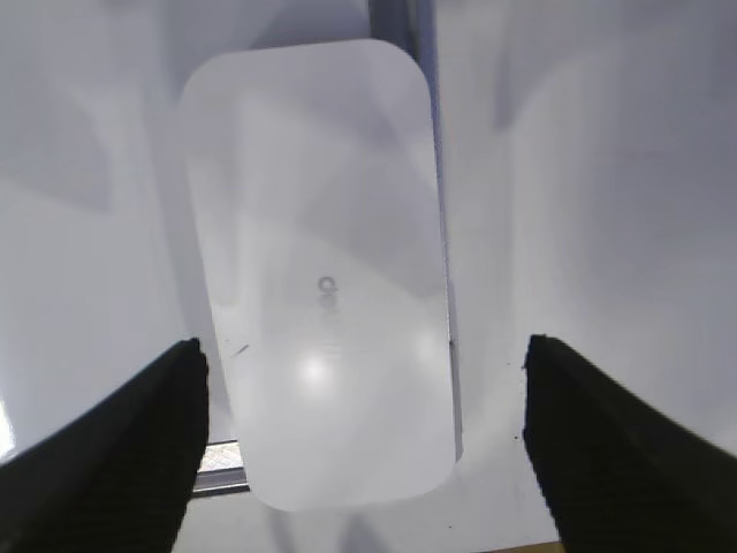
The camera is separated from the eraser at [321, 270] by 15.0 cm.
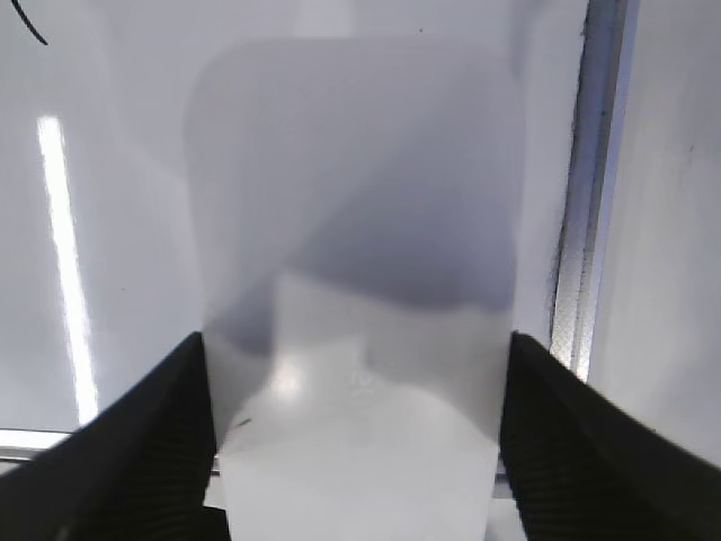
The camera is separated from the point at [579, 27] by 22.1 cm.
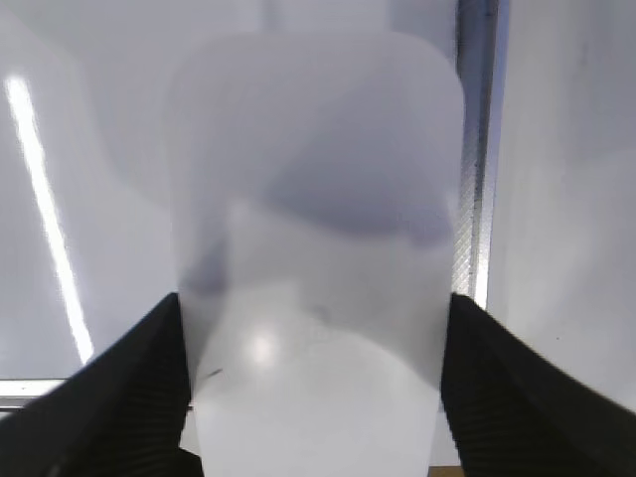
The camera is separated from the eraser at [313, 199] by 10.4 cm.
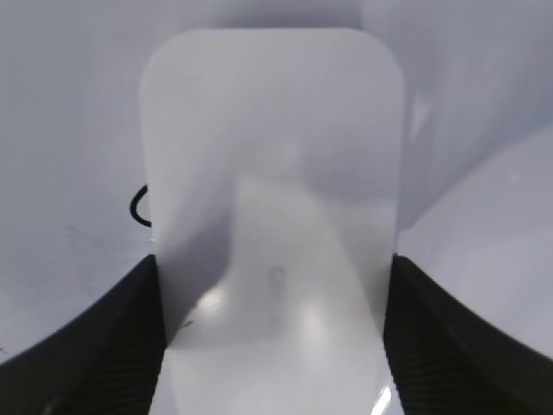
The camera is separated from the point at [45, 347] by 7.6 cm.
